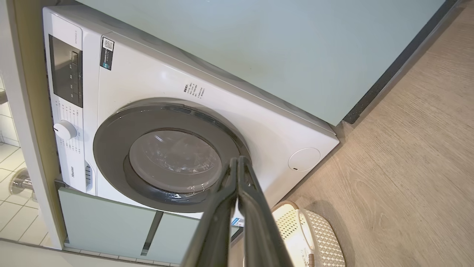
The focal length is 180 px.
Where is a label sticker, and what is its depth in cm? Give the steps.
Position in the image: (107, 43)
Opposite edges: (105, 68), (108, 39)
Size in pixels = √((108 - 105)² + (68 - 39)²) = 29 px
Real size ≈ 6.4 cm
Depth = focal length × real size / size in pixels = 180 × 6.4 / 29 = 39.7 cm
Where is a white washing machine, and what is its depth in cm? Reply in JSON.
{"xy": [158, 116], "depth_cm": 45.7}
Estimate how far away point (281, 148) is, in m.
0.590
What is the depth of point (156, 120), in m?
0.471
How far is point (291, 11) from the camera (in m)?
0.376
